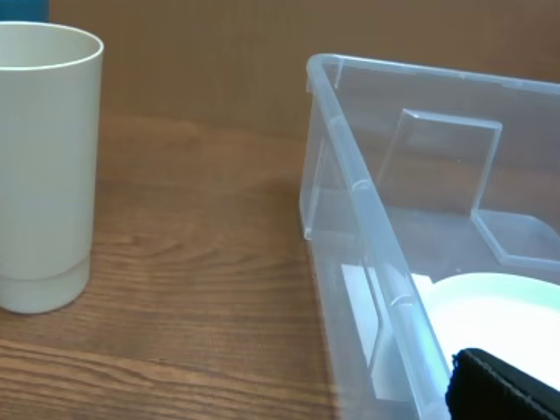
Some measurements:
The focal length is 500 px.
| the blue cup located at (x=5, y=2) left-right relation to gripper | left |
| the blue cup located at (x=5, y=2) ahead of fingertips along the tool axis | 0.300 metres |
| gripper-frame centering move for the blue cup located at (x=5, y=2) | 0.145 metres to the left, then 0.037 metres up |
